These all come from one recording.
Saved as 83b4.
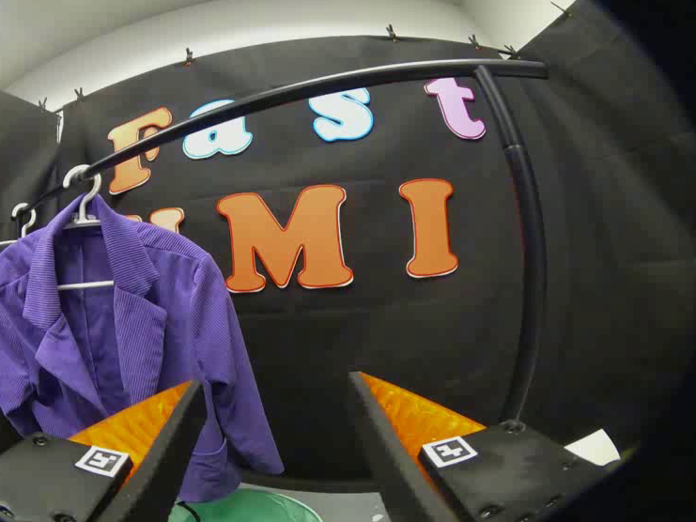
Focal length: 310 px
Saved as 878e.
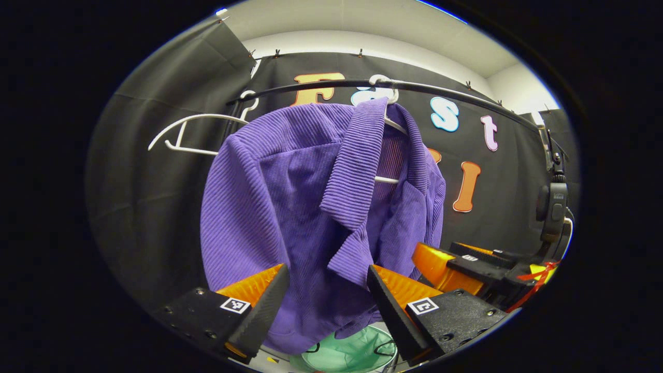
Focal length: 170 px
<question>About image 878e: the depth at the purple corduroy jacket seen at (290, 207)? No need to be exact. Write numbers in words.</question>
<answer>eighteen centimetres</answer>
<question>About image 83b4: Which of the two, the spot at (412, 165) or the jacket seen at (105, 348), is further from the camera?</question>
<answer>the spot at (412, 165)</answer>
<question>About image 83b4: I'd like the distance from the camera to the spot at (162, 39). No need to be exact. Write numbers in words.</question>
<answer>seventy-three centimetres</answer>
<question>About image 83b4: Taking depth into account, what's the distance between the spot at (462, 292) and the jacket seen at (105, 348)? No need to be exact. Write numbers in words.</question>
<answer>ninety-three centimetres</answer>
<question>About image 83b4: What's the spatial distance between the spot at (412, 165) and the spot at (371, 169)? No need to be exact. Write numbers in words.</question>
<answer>fourteen centimetres</answer>
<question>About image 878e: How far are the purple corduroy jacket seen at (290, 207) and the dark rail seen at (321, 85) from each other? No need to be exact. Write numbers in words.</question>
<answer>twenty-four centimetres</answer>
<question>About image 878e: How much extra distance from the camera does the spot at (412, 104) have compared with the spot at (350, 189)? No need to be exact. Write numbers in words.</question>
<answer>fifty centimetres</answer>
